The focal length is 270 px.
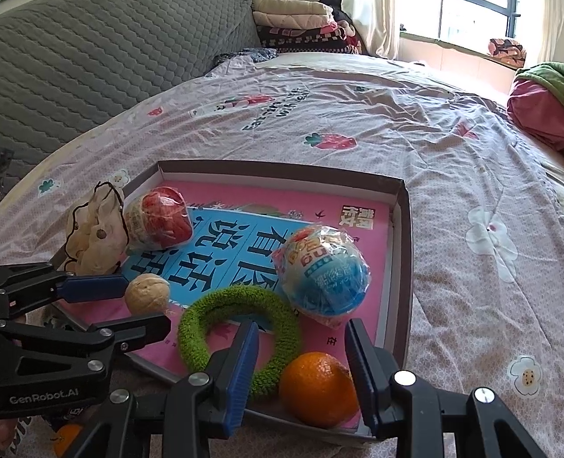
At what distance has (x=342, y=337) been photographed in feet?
0.506

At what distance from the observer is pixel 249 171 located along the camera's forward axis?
0.987 ft

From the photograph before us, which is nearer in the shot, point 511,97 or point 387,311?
point 387,311

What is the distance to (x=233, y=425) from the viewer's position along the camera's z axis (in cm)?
6.5

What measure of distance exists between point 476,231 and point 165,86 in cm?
113.4

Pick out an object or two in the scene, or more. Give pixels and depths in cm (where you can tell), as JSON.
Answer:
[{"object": "shallow grey box lid", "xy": [400, 230]}, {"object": "cream net scrunchie", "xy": [93, 230]}, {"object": "orange", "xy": [319, 389], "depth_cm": 10.1}, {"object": "green fuzzy ring", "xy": [288, 327]}, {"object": "walnut", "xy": [147, 293], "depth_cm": 16.3}, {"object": "grey headboard", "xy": [84, 57]}]

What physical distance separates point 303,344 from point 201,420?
8.7cm

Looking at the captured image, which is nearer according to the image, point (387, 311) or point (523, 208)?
point (387, 311)

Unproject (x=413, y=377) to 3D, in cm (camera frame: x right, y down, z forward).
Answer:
(4.1, 4.6, 7.0)

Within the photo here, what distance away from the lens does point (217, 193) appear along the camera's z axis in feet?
0.992

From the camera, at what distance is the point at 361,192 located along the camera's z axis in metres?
0.265

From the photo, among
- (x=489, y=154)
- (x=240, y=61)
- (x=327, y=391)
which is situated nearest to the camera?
(x=327, y=391)

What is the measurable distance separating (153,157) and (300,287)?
35.6cm

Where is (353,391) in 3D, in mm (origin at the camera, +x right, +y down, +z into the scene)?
(30, 70, 100)

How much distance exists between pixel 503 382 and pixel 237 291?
0.636 feet

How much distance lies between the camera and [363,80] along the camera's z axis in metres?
0.675

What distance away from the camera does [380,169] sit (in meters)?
0.330

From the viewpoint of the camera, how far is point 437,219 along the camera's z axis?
244 millimetres
